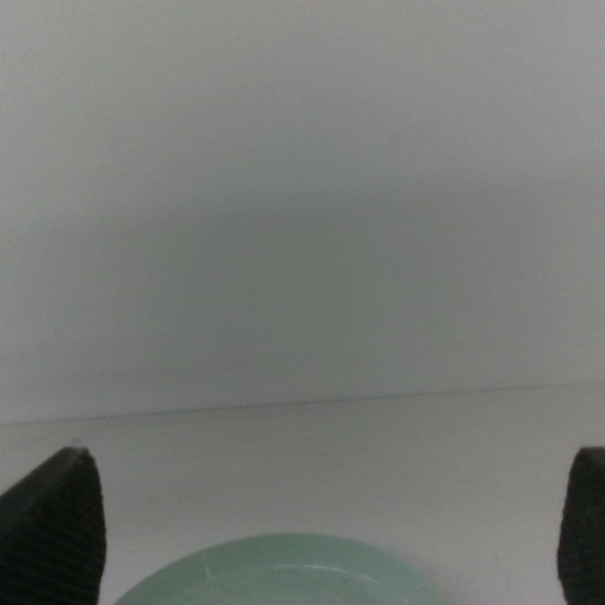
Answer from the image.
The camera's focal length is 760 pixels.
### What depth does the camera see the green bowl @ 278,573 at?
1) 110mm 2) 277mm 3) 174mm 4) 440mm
4)

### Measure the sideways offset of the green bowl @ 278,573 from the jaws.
Left: 14mm

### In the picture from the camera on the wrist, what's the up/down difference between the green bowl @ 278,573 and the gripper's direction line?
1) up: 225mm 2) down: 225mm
2)

